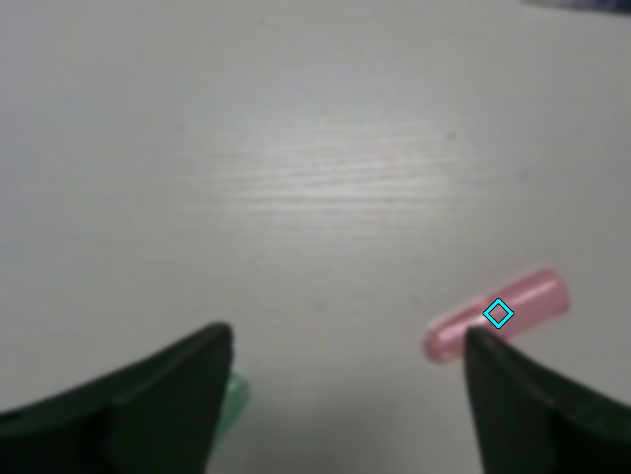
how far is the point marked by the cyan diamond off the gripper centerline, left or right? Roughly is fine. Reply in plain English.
Close to 3 inches right.

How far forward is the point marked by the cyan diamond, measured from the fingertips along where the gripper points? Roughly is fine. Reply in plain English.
3 inches forward.

